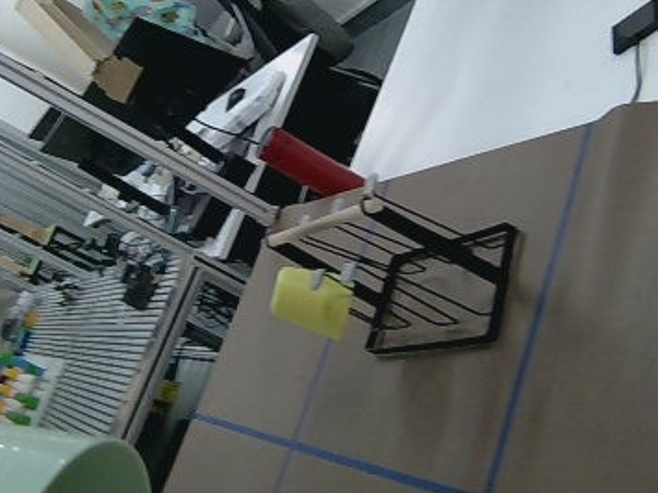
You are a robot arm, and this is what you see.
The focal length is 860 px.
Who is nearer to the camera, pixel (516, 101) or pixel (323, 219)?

pixel (323, 219)

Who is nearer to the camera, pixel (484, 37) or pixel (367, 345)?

pixel (367, 345)

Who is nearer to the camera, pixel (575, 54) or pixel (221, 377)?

pixel (575, 54)

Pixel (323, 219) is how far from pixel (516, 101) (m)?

0.46 meters

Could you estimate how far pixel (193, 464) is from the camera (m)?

1.48 meters

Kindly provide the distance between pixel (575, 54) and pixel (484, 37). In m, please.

0.28 meters

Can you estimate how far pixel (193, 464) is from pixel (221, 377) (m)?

0.16 meters

